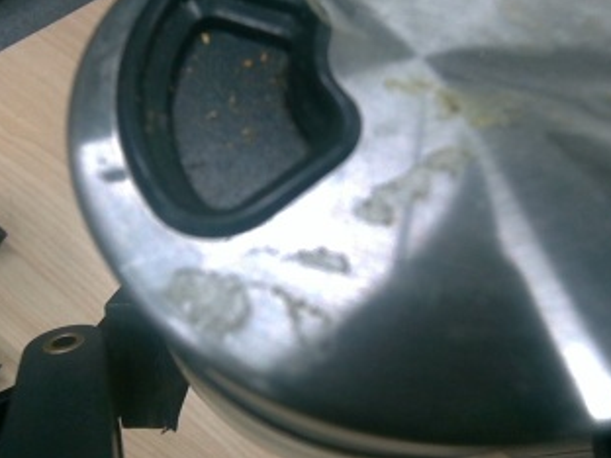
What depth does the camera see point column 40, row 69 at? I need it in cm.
It's 37.6 cm away.
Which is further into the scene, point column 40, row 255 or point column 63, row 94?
Point column 63, row 94 is deeper.
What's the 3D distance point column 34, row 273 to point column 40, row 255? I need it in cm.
Roughly 1.3 cm.
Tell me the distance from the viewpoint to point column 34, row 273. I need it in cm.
Around 28.2 cm.
